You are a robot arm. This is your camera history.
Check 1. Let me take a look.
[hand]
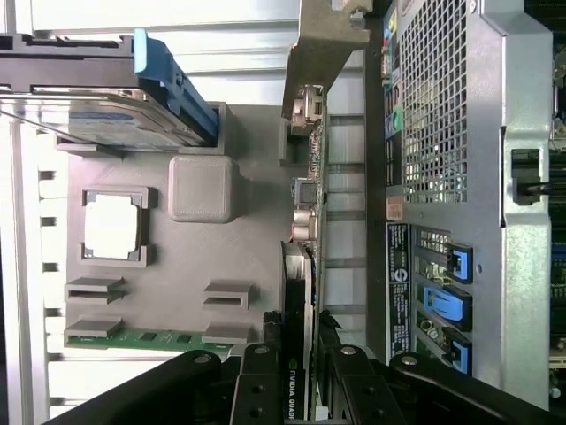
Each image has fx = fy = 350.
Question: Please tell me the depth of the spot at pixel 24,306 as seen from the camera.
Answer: It's 0.309 metres away.

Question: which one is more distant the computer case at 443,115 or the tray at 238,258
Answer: The more distant is the tray.

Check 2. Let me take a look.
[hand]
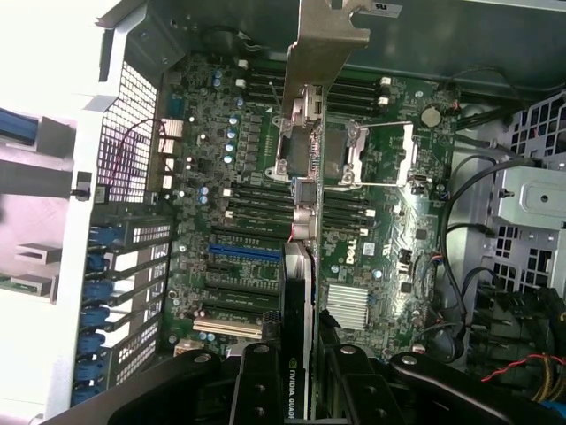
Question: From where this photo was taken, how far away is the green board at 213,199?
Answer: It's roughly 0.377 metres from the lens.

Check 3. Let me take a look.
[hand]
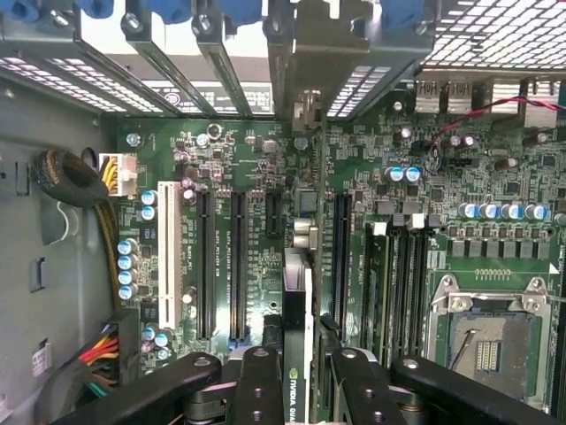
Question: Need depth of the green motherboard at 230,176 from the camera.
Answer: The camera is 0.212 metres from the green motherboard at 230,176.

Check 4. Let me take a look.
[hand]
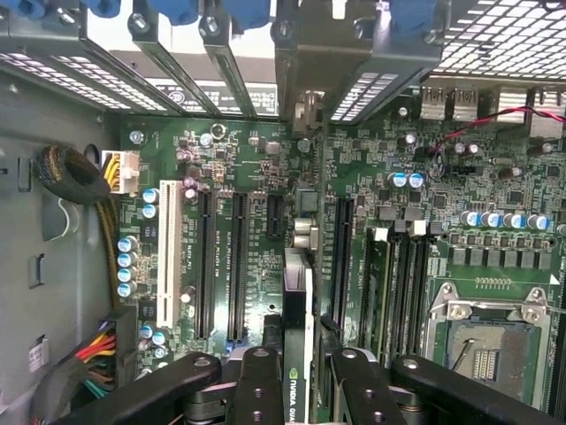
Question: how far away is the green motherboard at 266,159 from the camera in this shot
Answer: Maybe 0.210 metres.

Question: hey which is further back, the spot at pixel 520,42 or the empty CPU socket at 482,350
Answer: Probably the empty CPU socket at 482,350.

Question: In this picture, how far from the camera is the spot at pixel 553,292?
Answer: 0.214 metres or so.

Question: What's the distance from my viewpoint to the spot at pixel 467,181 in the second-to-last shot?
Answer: Its depth is about 0.211 metres.

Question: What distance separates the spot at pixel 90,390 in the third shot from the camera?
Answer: Approximately 0.181 metres.

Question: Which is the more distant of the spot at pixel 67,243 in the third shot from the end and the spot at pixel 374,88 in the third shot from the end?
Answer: My answer is the spot at pixel 374,88 in the third shot from the end.

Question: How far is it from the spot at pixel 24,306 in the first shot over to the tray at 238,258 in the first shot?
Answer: 0.201 metres or so.

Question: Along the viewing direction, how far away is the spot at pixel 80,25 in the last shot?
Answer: About 0.098 metres from the camera.

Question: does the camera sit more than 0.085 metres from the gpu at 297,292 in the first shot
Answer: Yes.

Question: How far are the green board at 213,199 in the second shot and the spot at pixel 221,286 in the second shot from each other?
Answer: Somewhere around 0.094 metres.

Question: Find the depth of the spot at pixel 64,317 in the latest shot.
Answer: The spot at pixel 64,317 in the latest shot sits about 0.176 metres away.

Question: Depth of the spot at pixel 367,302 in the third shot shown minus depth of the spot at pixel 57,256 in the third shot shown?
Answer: It's 0.047 metres deeper.

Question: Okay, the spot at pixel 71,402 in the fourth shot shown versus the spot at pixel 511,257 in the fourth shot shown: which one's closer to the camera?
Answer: The spot at pixel 71,402 in the fourth shot shown is the nearer one.

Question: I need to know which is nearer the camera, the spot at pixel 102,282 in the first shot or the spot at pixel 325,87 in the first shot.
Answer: The spot at pixel 325,87 in the first shot is closest.

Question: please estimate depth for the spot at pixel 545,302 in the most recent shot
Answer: 0.215 metres from the camera.

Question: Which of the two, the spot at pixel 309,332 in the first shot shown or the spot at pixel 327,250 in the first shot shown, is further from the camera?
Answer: I'd go with the spot at pixel 327,250 in the first shot shown.

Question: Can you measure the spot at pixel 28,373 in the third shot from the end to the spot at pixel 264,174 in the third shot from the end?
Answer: I'd say 0.365 metres.

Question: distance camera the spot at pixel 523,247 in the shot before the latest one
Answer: 0.211 metres from the camera.

